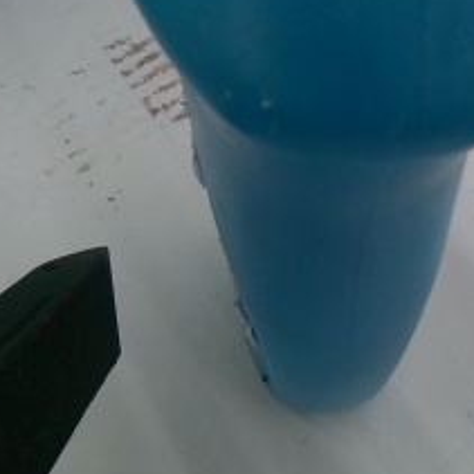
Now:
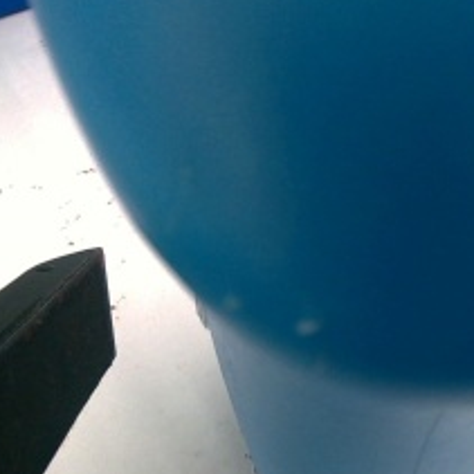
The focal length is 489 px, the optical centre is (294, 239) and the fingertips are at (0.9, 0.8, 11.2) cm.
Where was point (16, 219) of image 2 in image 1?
[12, 118]
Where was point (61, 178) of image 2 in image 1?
[52, 79]
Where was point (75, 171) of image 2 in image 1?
[65, 72]
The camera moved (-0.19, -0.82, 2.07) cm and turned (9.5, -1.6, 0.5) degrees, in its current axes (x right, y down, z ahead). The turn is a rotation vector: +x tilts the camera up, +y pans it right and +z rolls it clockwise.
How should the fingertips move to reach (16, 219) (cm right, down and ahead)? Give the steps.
Match in image 1: (12, 118)
Lens distortion: small
With the camera's turn undone = (12, 118) rotated by (-9.5, 1.6, -0.5) degrees = (36, 205)
Disparity in x = 36 − 16 = 20 px
Pixels from centre = 36 − 294 = -258 px
Depth = (focal length × move right − pixels from centre × move ahead) ÷ disparity = (489 × (-0.19) − (-258) × 2.07) ÷ 20 = (-92.91 − (-534.06)) ÷ 20 = 441.15 ÷ 20 = 22.1 cm
Right of the camera = (x − centre x) × depth ÷ focal length = (16 − 294) × 22.1 ÷ 489 = -12.6 cm
Down from the camera = (y − centre y) × depth ÷ focal length = (219 − 239) × 22.1 ÷ 489 = -0.9 cm
Offset = (right, down, depth) − fingertips = (-12.6, -0.9, 22.1) − (0.9, 0.8, 11.2) = (-13.5, -1.7, 10.9) cm
If I closed now, would that point be between the fingertips? no
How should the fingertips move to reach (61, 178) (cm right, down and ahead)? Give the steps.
Match in image 1: (52, 79)
Lens distortion: small, but there's too little parallax to triangulate reliably
Depth ≈ 24.2 cm
Right of the camera = (x − centre x) × depth ÷ focal length = (61 − 294) × 24.2 ÷ 489 = -11.5 cm
Down from the camera = (y − centre y) × depth ÷ focal length = (178 − 239) × 24.2 ÷ 489 = -3.0 cm
Offset = (right, down, depth) − fingertips = (-11.5, -3.0, 24.2) − (0.9, 0.8, 11.2) = (-12.4, -3.8, 13.0) cm
If I closed now, would that point be between the fingertips? no
